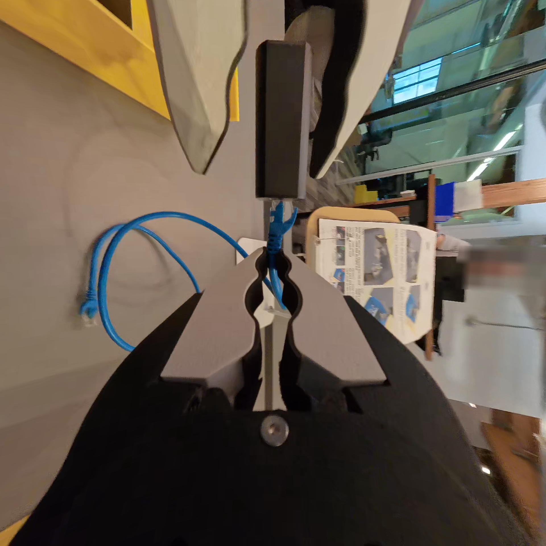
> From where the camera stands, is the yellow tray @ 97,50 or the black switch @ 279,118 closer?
Looks like the black switch.
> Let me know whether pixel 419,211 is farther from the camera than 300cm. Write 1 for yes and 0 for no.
0
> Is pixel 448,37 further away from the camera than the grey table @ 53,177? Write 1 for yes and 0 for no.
1
